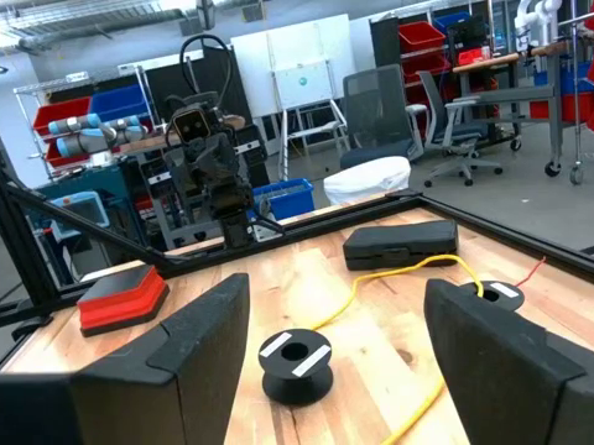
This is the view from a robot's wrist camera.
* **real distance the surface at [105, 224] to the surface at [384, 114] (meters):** 2.06
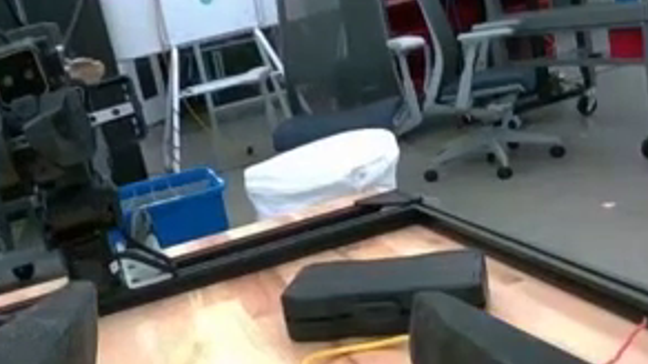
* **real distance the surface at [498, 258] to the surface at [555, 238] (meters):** 2.17
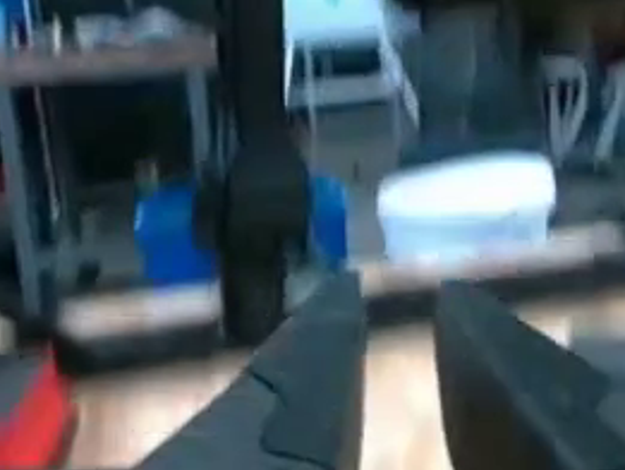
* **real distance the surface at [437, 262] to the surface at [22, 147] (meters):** 1.95
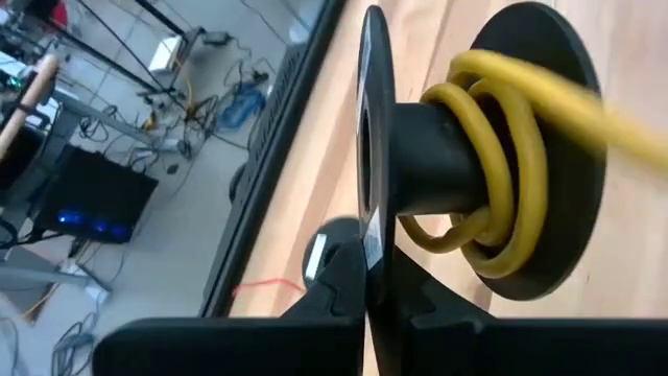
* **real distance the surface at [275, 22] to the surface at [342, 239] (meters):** 2.15
